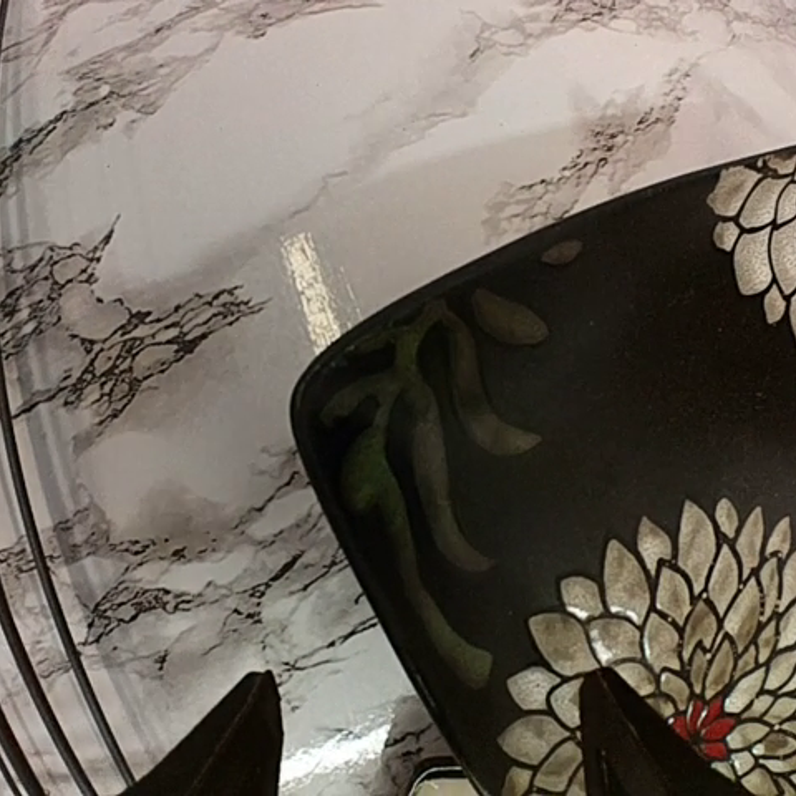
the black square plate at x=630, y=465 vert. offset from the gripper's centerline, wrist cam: up by 2.4 cm
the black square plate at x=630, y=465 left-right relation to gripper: right
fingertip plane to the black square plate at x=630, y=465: 4.6 cm
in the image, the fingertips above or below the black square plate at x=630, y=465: below
